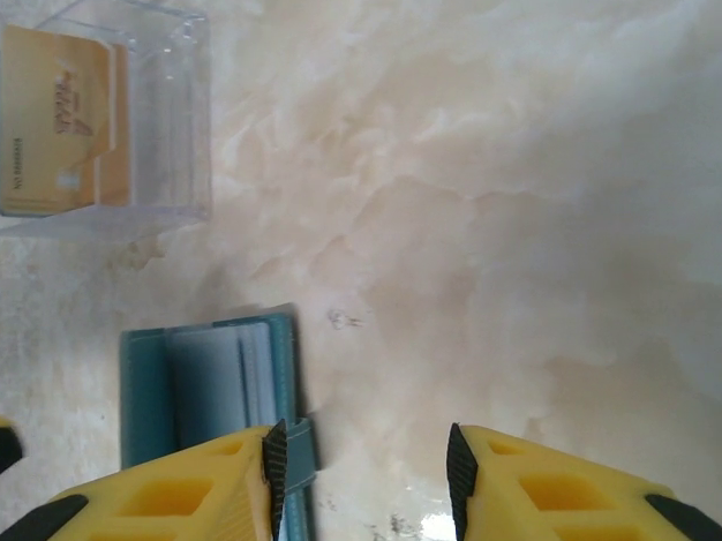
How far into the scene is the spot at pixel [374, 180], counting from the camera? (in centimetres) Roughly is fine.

16 centimetres.

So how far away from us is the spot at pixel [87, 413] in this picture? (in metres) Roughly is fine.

0.32 metres.

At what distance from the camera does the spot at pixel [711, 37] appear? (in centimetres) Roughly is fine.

10 centimetres.

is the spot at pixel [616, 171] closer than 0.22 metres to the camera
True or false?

True.

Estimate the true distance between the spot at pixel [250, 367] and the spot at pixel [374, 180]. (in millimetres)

87 millimetres.

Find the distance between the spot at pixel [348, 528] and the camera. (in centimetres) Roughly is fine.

16 centimetres.

